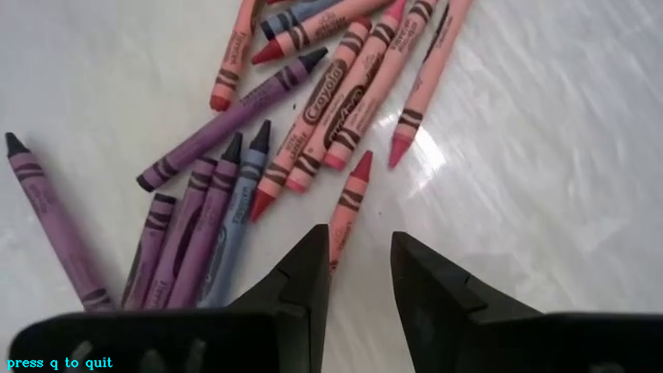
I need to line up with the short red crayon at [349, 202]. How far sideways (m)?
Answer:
left: 0.005 meters
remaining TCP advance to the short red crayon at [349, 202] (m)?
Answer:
around 0.020 meters
